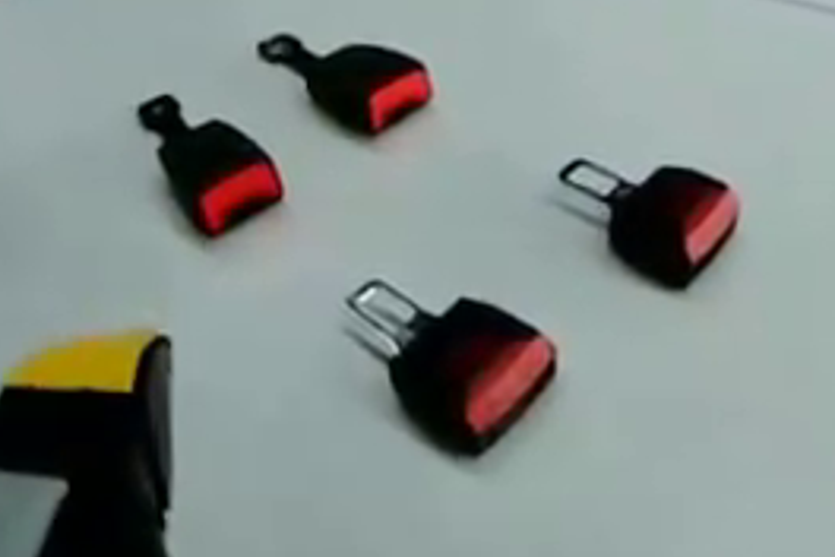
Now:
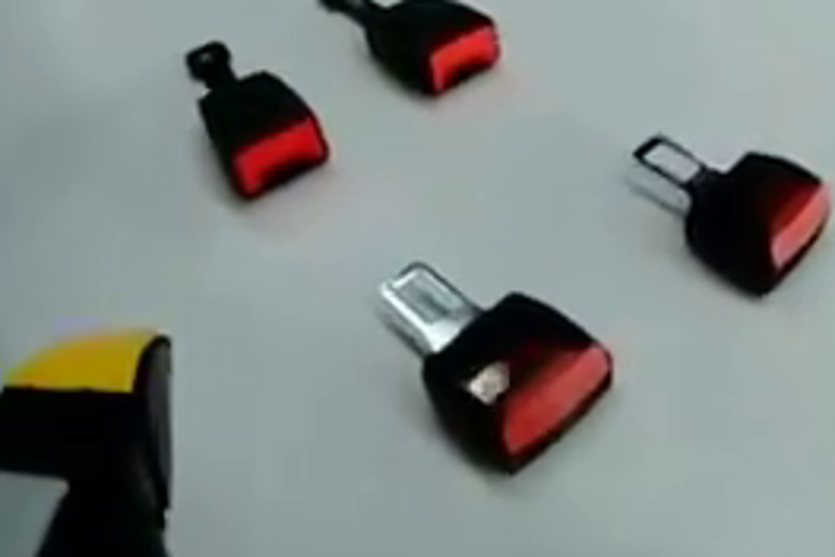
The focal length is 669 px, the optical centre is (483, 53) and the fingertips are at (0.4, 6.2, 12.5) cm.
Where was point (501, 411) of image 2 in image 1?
[461, 402]
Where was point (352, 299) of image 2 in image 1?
[317, 316]
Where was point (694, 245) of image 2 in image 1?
[617, 249]
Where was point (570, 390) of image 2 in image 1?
[520, 379]
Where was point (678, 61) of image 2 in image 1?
[593, 94]
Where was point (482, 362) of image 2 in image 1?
[439, 361]
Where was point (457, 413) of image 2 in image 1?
[421, 407]
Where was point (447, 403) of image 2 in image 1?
[412, 399]
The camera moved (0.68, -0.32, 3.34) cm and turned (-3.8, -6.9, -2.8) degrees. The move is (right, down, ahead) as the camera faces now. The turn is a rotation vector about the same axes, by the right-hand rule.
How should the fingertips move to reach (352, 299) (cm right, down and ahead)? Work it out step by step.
In image 1: (317, 316)
Lens distortion: too large to triangulate
Estimated depth ≈ 24.6 cm
Right of the camera ≈ -5.1 cm
Down from the camera ≈ 9.6 cm
Offset = (right, down, depth) − fingertips = (-5.1, 9.6, 24.6) − (0.4, 6.2, 12.5) = (-5.5, 3.4, 12.1) cm
Between the fingers? no
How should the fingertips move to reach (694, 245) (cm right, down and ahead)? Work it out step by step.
In image 1: (617, 249)
Lens distortion: significant, but it mostly cancels in the depth
With the camera's turn undone = (617, 249) rotated by (3.8, 6.9, 2.8) degrees = (691, 215)
Parallax in y = 215 − 245 = -30 px
Pixels from centre = 215 − 53 = 162 px
Depth = (focal length × move down − pixels from centre × move ahead) ÷ parallax = (669 × (-0.32) − 162 × 3.34) ÷ (-30) = (-214.08 − 541.08) ÷ (-30) = -755.16 ÷ (-30) = 25.2 cm
Right of the camera ≈ 8.5 cm
Down from the camera ≈ 7.7 cm
Offset = (right, down, depth) − fingertips = (8.5, 7.7, 25.2) − (0.4, 6.2, 12.5) = (8.1, 1.5, 12.7) cm
Between the fingers? no
